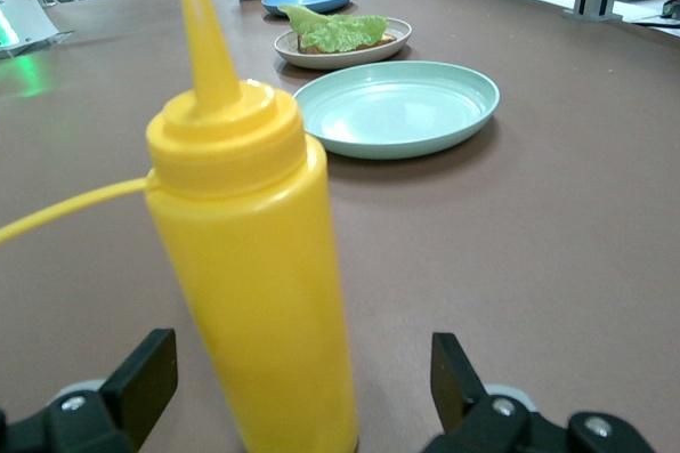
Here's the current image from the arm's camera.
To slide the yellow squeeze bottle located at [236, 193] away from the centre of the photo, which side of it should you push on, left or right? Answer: right
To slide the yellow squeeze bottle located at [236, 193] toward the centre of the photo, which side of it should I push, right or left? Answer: left
